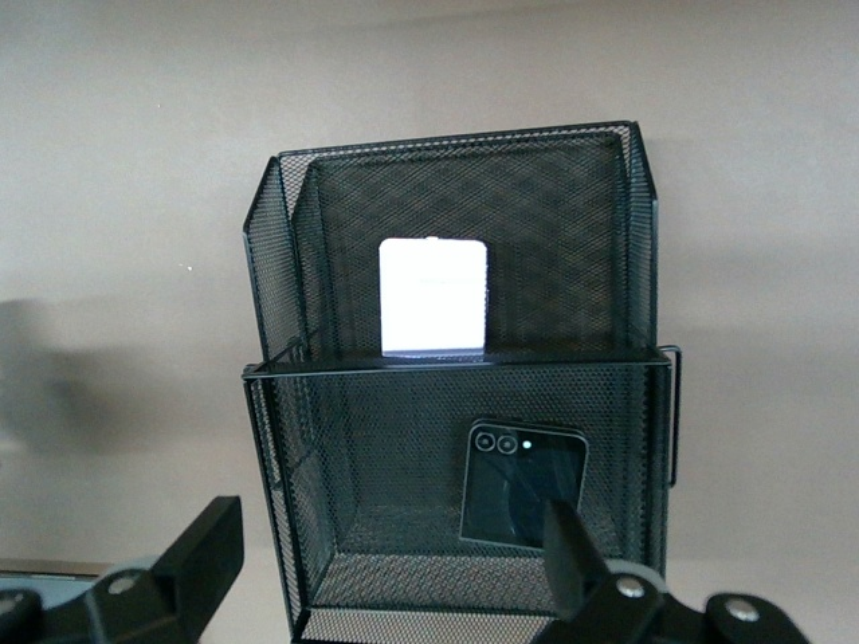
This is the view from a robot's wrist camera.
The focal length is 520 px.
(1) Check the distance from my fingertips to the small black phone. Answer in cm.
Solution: 17 centimeters
